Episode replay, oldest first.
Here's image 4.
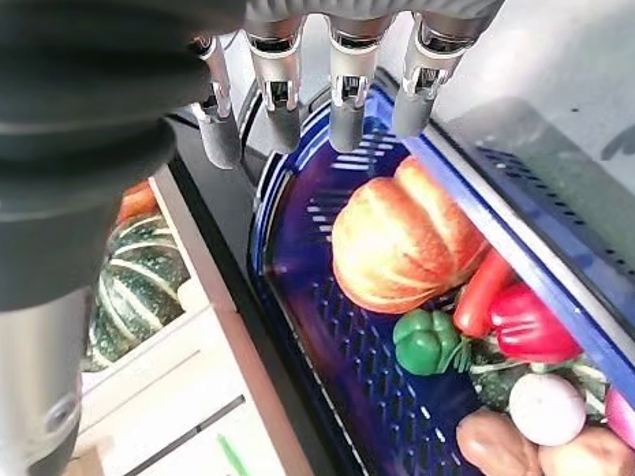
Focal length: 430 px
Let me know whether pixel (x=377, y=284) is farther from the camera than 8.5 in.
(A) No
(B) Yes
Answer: B
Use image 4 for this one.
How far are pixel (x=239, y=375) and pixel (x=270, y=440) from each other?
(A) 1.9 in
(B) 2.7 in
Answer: B
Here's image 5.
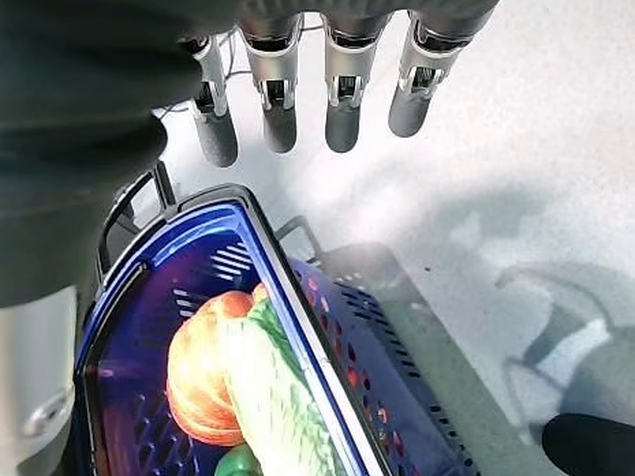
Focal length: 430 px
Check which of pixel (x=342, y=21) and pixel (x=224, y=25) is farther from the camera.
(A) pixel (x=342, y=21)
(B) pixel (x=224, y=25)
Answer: A
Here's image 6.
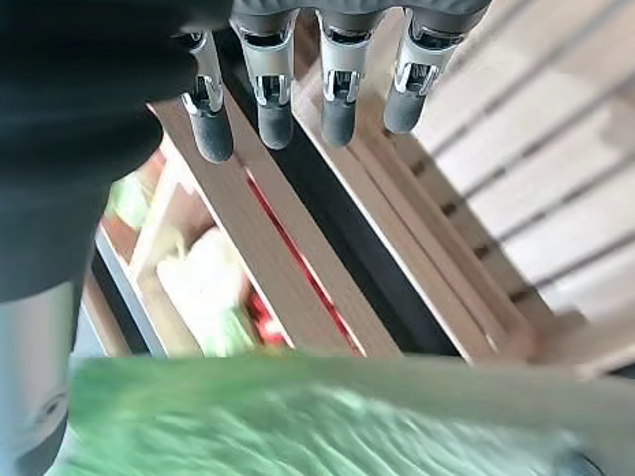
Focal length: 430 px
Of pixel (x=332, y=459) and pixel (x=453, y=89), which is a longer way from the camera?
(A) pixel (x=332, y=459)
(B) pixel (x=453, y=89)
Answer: B
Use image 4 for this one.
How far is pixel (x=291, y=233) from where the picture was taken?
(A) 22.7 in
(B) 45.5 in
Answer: A
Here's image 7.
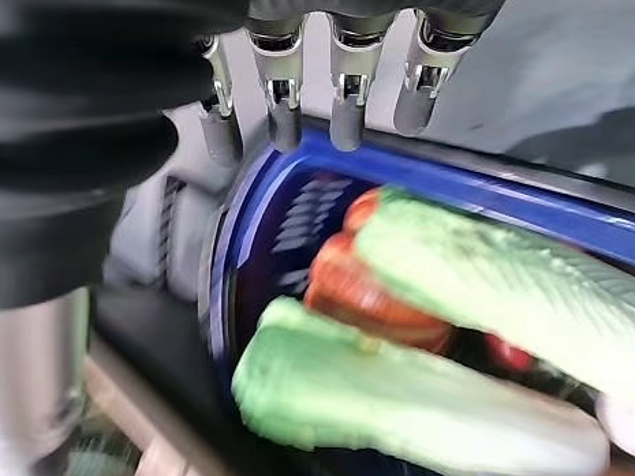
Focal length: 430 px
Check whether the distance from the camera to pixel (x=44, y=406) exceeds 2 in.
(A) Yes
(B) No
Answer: A
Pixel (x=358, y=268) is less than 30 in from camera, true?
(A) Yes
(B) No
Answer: A
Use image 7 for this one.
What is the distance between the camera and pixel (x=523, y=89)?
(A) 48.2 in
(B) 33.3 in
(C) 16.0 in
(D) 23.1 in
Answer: D
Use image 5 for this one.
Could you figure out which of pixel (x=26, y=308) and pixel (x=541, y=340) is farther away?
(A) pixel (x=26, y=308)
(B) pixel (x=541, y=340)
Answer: B
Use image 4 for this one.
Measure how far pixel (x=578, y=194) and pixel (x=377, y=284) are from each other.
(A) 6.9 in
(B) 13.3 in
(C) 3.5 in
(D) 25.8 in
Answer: B
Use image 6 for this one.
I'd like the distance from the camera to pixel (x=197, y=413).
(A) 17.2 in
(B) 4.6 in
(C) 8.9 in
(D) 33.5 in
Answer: B
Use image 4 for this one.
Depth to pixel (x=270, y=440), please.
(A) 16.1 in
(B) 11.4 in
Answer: A
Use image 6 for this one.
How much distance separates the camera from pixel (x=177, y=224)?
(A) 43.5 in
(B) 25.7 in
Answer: B
